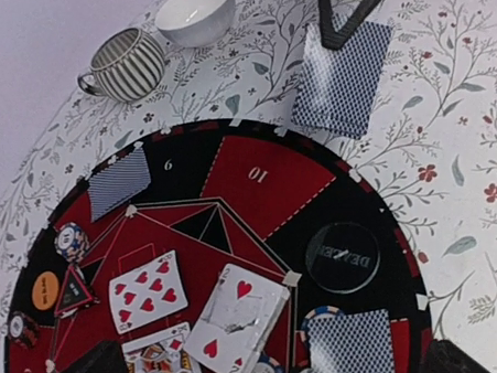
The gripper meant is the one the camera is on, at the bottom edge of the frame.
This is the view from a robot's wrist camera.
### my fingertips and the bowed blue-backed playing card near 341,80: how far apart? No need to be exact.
~24 centimeters

